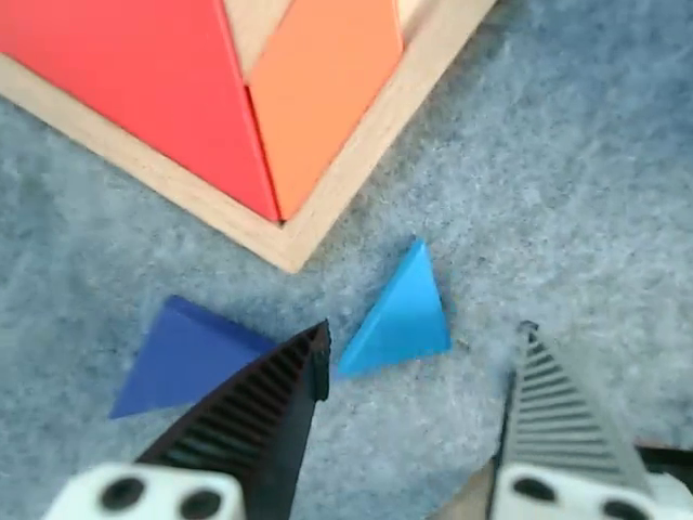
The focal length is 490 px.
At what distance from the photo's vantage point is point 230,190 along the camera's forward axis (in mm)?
121

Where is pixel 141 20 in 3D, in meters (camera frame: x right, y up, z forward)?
(-0.044, 0.052, 0.106)

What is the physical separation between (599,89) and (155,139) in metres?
0.105

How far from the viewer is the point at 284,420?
96 mm

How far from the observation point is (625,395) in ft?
0.493

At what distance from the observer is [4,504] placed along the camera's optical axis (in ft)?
0.616

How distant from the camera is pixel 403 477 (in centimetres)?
16.8

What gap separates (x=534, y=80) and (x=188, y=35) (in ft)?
0.260

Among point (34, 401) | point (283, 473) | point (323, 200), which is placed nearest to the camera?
point (283, 473)

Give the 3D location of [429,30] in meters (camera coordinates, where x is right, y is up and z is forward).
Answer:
(0.018, 0.049, 0.105)

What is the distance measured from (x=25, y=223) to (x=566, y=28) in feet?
0.487

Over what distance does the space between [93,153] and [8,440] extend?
0.115 m

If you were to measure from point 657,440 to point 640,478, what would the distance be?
0.105m

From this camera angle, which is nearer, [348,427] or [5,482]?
[348,427]

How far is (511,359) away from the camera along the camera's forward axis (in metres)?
0.147

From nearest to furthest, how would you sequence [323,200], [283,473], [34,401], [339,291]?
[283,473], [323,200], [339,291], [34,401]

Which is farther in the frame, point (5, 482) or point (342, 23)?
point (5, 482)

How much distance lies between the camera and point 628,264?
0.133m

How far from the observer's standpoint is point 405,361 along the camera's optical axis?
0.150 meters

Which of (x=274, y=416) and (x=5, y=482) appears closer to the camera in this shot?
(x=274, y=416)

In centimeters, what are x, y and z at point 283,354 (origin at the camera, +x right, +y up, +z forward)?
(-1.4, -2.2, 11.2)

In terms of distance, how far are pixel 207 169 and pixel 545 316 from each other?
10.1 cm

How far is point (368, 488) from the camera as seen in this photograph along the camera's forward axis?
0.563ft
